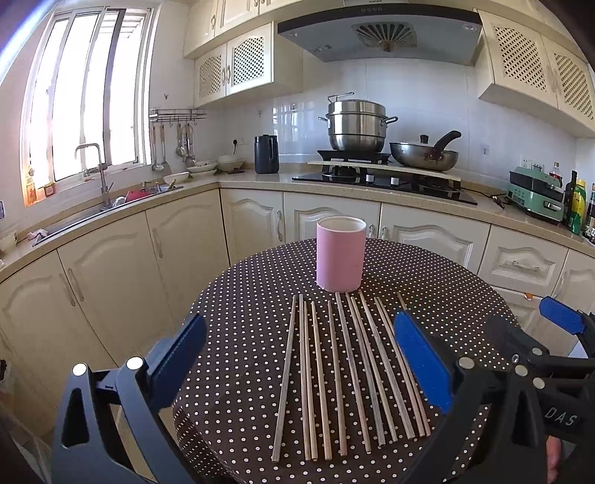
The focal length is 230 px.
[INFO] the counter @ (254,180) observed depth: 40.8 inches.
[INFO] the pink cup @ (341,254) distance from viewpoint: 13.8 inches.
[INFO] the chopsticks @ (354,374) or pixel (315,61) farther away: Pixel (315,61).
